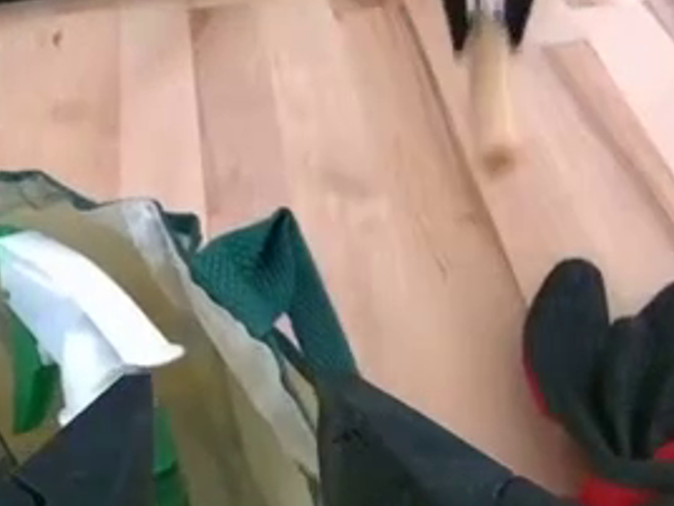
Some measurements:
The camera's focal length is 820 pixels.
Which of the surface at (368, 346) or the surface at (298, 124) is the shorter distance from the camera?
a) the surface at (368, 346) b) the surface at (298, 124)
a
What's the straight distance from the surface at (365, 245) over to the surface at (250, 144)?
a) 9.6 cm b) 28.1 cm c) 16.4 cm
a
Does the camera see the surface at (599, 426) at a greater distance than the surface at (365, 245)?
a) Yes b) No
b
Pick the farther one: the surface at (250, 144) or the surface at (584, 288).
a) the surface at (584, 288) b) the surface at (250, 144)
b
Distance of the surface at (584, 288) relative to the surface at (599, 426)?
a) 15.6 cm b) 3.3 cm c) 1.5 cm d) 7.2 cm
d
